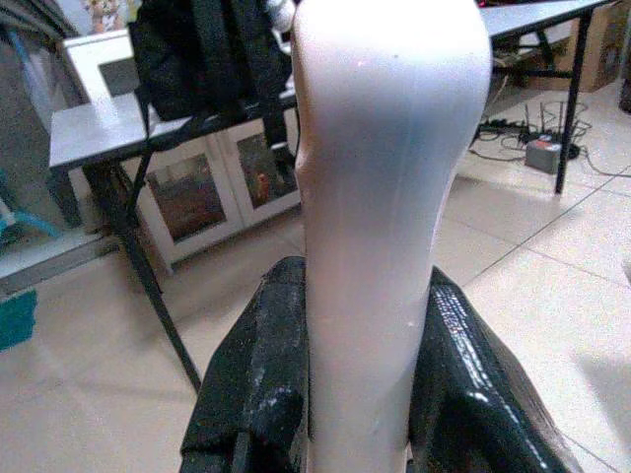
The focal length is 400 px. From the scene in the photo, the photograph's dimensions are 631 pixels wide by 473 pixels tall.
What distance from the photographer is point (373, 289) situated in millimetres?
60

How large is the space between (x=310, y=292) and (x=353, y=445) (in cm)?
3.2

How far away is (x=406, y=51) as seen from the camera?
5.7cm

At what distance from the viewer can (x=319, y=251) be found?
61 millimetres

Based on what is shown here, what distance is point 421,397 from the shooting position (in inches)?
2.72

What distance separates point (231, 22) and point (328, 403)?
0.690 meters

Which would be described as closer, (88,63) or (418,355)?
(418,355)

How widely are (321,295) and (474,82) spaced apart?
1.58 inches

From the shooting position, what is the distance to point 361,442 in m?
0.074

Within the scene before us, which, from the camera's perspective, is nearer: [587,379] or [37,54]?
[587,379]

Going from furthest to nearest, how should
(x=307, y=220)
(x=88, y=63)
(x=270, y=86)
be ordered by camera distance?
1. (x=88, y=63)
2. (x=270, y=86)
3. (x=307, y=220)

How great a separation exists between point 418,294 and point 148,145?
2.374ft

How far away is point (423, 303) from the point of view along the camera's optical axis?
0.066 metres

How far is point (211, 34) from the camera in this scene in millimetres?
609

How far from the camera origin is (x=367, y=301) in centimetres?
6.1

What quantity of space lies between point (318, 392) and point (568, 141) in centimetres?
157.1

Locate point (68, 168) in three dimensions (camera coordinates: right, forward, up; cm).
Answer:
(-40.7, 65.5, 11.2)

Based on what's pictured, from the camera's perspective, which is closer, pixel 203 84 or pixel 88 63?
pixel 203 84

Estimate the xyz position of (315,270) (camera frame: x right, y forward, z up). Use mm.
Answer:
(0, 63, -5)

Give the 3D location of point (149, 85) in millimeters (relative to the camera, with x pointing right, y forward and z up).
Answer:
(-296, 706, 267)

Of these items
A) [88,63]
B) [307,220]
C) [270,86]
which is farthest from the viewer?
[88,63]

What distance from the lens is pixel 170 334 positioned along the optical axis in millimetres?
872
